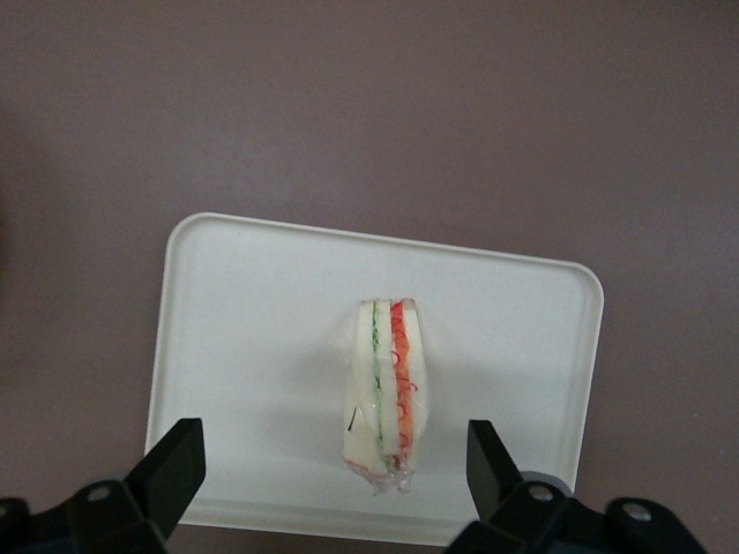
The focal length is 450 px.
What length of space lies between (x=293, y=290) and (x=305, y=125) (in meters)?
0.14

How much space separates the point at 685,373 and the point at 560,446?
13.5 cm

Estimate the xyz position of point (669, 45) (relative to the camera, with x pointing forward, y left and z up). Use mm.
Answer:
(396, -263, 211)

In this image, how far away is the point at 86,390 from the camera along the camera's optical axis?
0.38 meters

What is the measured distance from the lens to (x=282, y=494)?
391 millimetres

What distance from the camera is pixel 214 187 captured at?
377 millimetres

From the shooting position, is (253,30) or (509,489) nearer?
(509,489)

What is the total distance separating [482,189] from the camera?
1.283 ft

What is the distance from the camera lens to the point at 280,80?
377 mm

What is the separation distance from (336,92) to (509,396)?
0.30 m

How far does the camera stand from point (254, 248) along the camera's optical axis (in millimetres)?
379

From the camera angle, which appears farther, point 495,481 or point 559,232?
point 559,232

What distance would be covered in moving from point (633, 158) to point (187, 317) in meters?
0.42

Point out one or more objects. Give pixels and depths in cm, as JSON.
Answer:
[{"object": "sandwich", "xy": [390, 392], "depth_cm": 32.9}, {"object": "cream tray", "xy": [255, 336], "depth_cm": 38.3}]

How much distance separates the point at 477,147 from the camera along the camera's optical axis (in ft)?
1.28

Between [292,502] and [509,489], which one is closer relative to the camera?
[509,489]

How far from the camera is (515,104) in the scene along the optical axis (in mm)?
390

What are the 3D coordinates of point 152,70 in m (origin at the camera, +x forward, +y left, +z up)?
(0.370, 0.183, 0.176)
